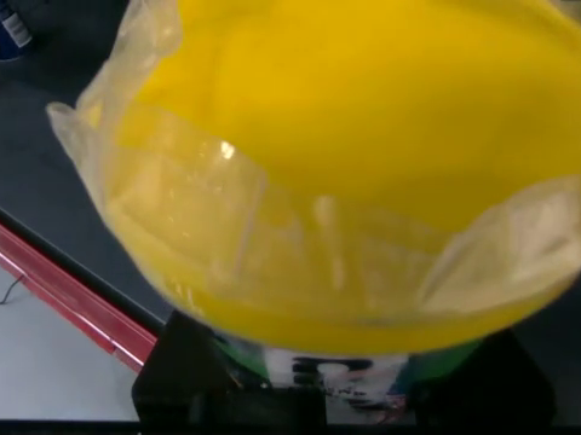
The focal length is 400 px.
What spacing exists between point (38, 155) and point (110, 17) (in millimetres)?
259

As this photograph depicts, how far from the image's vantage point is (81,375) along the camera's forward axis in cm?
115.8

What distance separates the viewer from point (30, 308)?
1288 millimetres

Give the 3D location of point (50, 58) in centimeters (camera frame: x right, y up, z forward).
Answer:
(-31.0, 20.5, 50.7)

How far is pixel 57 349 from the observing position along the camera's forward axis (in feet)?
3.969

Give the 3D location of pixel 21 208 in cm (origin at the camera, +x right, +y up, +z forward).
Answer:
(-25.1, 0.8, 36.6)

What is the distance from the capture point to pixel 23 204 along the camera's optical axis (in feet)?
1.211

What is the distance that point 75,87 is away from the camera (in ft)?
1.540

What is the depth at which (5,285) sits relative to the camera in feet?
4.336

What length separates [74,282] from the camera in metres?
0.327

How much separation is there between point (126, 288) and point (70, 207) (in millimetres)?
111

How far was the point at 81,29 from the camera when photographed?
1.779 feet

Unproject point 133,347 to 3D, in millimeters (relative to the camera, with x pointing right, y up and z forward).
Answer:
(-122, -101, 308)

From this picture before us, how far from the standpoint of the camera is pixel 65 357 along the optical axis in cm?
119.4

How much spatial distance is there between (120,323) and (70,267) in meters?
0.073
